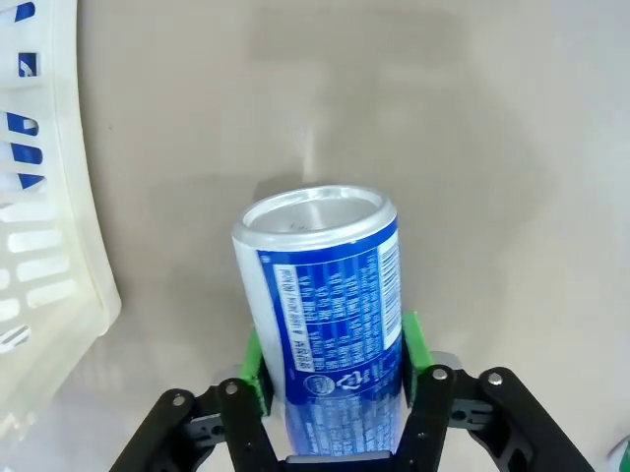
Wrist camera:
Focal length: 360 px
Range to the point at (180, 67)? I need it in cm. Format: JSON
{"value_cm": 12}
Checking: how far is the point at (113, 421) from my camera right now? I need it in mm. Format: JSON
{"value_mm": 202}
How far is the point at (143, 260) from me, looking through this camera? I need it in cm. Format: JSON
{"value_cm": 15}
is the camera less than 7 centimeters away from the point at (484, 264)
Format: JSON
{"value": false}
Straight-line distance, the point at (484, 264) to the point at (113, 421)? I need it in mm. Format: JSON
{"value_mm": 254}
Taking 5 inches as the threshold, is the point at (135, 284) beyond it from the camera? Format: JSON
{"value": true}
